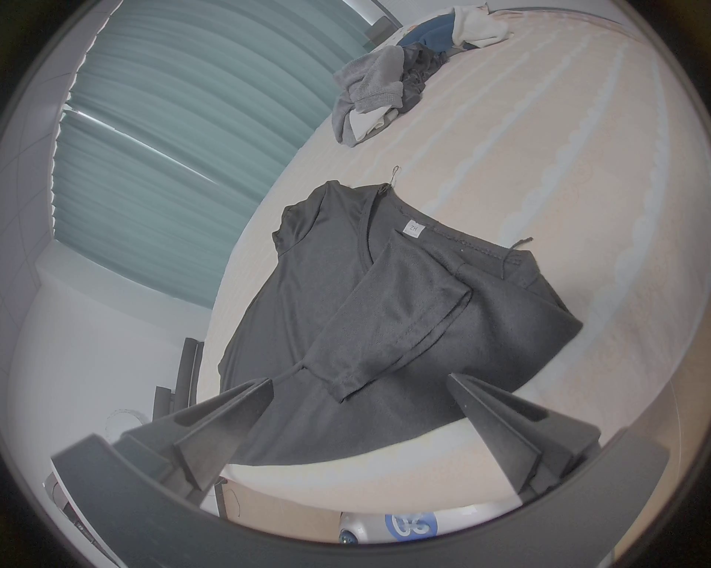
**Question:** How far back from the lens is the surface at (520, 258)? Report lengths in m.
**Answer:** The surface at (520, 258) sits about 0.096 m away.

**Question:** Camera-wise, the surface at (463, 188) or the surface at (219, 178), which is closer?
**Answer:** Looks like the surface at (463, 188).

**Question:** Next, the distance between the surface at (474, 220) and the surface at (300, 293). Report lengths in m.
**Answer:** Best guess: 0.228 m.

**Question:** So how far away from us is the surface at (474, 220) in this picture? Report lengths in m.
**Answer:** It's 0.131 m away.

